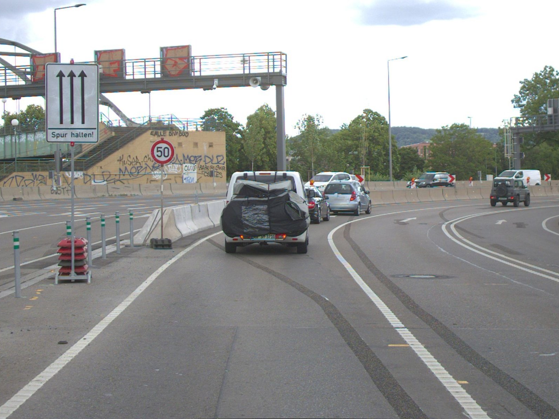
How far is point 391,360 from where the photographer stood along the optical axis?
11015mm

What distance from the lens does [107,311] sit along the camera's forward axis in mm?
15451

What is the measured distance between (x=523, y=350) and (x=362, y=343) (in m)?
1.62

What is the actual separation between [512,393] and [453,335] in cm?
365

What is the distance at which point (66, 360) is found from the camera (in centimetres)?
1087

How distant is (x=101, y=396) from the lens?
898 cm

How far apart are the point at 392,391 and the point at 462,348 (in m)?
2.78

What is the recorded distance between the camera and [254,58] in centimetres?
5762

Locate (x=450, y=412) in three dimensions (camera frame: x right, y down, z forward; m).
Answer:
(1.22, 1.44, 8.54)

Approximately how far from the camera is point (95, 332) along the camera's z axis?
13183mm

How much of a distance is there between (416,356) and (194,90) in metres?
47.7

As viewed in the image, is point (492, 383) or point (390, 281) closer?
point (492, 383)

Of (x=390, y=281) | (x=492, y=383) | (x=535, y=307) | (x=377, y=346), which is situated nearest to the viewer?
(x=492, y=383)

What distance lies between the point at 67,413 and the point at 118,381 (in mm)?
1346

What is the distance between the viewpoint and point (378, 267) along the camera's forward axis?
78.1 ft

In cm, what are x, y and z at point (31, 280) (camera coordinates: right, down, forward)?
(-422, 119, 2038)

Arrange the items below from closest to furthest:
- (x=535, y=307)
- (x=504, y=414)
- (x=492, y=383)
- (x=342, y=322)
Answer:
(x=504, y=414)
(x=492, y=383)
(x=342, y=322)
(x=535, y=307)

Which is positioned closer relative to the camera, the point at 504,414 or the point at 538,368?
the point at 504,414

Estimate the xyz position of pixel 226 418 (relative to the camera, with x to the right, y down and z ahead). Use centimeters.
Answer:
(-36, 142, 819)

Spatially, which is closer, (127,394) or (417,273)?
(127,394)

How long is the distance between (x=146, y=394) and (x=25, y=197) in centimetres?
5767

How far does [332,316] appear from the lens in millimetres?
14728

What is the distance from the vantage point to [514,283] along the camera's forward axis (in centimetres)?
2021
